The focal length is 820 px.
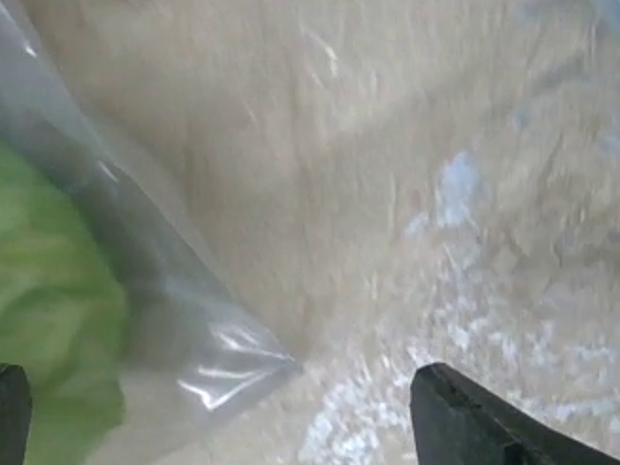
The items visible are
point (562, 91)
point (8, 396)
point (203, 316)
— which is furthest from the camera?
point (203, 316)

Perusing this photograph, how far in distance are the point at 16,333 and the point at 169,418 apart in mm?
63

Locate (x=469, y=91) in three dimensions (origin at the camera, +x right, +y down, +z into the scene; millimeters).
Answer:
(29, -26, 159)

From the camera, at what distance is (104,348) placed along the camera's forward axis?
0.180 metres

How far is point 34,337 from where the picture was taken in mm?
169

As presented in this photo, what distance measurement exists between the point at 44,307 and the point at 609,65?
4.68 inches

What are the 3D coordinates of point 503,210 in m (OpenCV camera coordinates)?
(0.037, -0.004, 0.166)

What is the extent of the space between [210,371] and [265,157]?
0.197 ft

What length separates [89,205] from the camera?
0.194m

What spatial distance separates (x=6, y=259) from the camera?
16.4cm

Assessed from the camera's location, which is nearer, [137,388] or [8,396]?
[8,396]

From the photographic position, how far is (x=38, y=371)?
169 mm

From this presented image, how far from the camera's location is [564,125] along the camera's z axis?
6.15 inches

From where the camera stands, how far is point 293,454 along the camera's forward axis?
20.6 cm

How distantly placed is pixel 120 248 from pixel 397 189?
73 mm

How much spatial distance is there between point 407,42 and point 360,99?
1.4cm

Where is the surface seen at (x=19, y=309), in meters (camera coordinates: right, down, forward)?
(-0.061, 0.016, 0.166)

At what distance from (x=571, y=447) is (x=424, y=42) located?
0.084 meters

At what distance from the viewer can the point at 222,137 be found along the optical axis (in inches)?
7.11

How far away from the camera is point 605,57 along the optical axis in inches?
5.89

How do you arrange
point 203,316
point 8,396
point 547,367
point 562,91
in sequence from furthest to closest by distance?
point 203,316, point 547,367, point 562,91, point 8,396

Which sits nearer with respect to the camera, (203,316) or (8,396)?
(8,396)

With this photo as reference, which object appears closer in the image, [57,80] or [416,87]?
[416,87]
